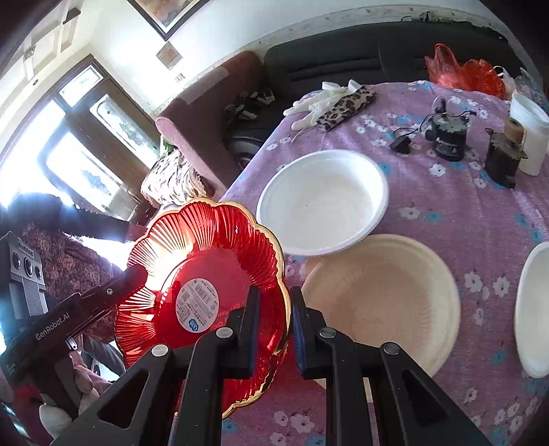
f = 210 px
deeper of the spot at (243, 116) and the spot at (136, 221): the spot at (136, 221)
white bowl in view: yes
